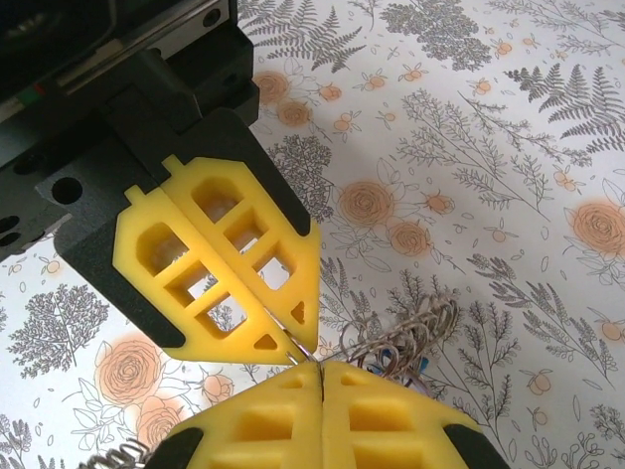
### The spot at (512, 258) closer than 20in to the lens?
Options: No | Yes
Yes

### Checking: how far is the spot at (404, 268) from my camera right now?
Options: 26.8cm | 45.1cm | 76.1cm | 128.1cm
26.8cm

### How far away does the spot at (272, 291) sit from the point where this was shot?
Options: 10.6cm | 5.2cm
10.6cm

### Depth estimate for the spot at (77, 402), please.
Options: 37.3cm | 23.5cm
23.5cm

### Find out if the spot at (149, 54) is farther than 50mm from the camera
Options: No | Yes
Yes

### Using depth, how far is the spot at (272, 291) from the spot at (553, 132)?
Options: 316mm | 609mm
316mm

